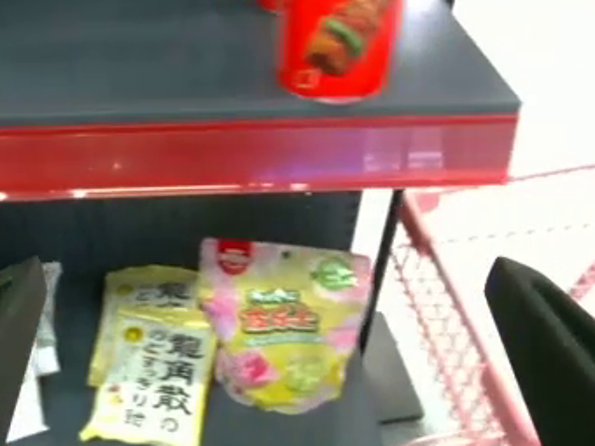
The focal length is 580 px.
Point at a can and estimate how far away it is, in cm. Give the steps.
Location: (343, 16)
Opposite edges: (281, 40), (395, 43)
Apparent size = √((395 - 281)² + (43 - 40)²) = 114 px
Physical size ≈ 6.2 cm
Depth = focal length × physical size / apparent size = 580 × 6.2 / 114 = 31.5 cm
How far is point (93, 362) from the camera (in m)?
0.714
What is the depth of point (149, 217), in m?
0.766
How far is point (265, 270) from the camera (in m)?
0.586
